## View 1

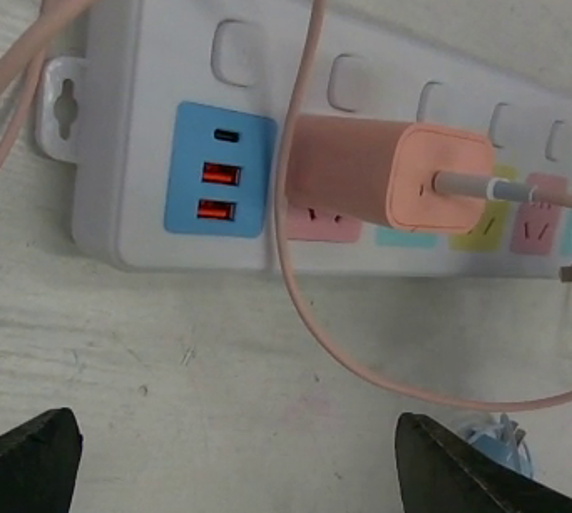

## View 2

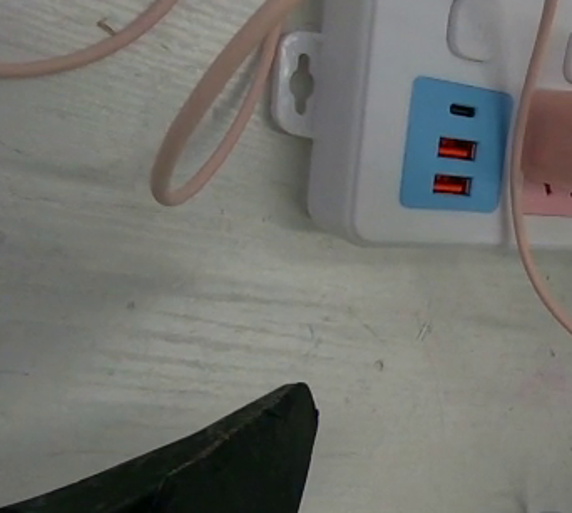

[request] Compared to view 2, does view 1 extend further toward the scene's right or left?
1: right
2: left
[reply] 1: right
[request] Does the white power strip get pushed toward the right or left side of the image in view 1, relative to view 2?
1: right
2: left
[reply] 2: left
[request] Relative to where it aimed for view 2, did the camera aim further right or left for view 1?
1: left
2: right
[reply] 2: right
